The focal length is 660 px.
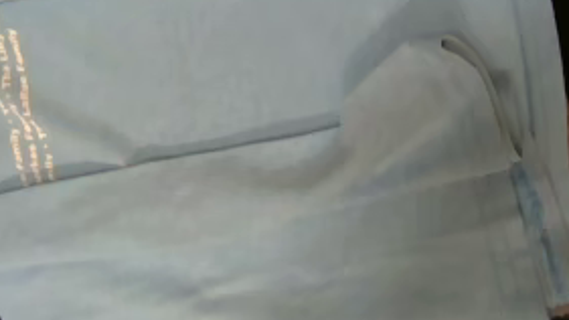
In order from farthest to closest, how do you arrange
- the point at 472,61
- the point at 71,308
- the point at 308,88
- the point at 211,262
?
the point at 71,308
the point at 211,262
the point at 308,88
the point at 472,61

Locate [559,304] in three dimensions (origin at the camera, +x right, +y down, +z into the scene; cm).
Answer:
(11.7, 6.1, 28.7)

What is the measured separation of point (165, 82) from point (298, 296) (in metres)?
0.120

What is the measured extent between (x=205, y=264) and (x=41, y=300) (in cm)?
9.6

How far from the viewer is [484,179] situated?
0.286 metres

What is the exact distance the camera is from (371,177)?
29.7cm

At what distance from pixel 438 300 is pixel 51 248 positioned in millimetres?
194

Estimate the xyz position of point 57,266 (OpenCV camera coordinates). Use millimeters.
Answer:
(-117, 55, 343)

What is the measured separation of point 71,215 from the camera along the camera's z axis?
1.101 ft

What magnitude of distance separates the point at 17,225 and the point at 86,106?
0.077 m

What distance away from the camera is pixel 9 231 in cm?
34.6

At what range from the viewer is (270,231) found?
313 millimetres

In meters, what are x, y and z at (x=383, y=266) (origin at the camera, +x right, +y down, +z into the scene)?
(0.045, 0.048, 0.303)

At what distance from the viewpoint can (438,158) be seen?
0.288 m

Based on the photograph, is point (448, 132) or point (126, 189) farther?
point (126, 189)

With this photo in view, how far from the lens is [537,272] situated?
288mm

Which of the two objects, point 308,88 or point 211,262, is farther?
point 211,262

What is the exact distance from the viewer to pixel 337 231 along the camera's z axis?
30.5cm

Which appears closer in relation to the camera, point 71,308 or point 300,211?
point 300,211

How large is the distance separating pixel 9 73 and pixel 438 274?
9.09 inches

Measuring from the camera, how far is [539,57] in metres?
0.268

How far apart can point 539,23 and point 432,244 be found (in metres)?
0.105

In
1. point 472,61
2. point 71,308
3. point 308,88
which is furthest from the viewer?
point 71,308
